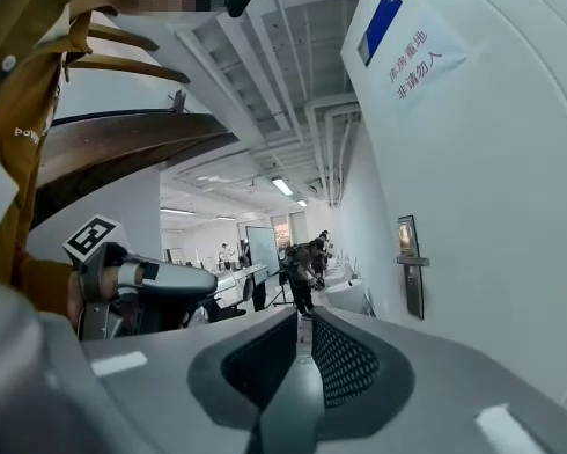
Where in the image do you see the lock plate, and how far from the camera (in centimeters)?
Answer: (410, 263), 44.6 cm
